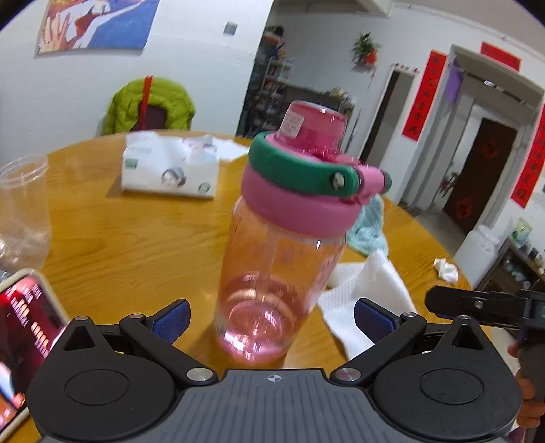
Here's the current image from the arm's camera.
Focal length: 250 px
Looking at this photo, what's the depth of pixel (197, 107)?
=> 1.53 metres
Let me know the depth of pixel (355, 136).
=> 2.79 metres
More than 7 metres between the camera and pixel (312, 40)? (yes/no)
=> no
Tell me how far into the scene pixel (449, 250) sits, measured from the camera.
=> 2.60 metres
Please tell me whether pixel (106, 121) or pixel (306, 169) is farther from the camera.
=> pixel (106, 121)
Roughly how far is pixel (355, 136) from pixel (121, 132) in the actual scene?
=> 2.56 metres
Find the distance between pixel (121, 132) and the camera.
=> 1.11 metres
